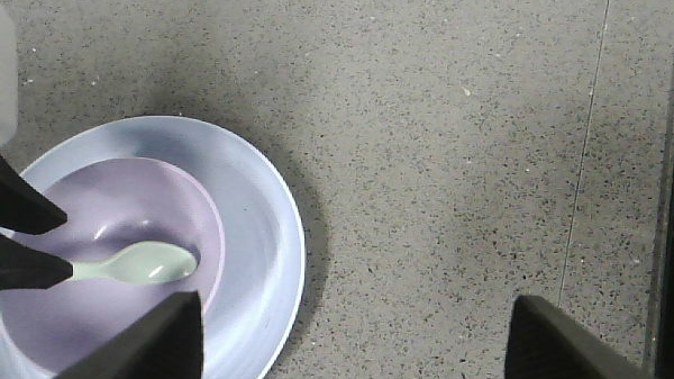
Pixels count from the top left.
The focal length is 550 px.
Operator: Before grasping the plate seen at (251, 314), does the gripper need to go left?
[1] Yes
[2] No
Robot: [1]
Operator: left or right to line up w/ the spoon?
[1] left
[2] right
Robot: [1]
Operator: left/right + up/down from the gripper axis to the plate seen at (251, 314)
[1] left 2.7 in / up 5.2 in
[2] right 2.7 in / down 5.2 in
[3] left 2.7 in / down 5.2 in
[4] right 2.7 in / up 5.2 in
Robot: [3]
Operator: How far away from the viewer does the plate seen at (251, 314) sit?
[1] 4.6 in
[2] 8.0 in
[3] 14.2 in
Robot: [3]
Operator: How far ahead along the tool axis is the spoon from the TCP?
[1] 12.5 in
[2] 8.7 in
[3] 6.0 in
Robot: [2]
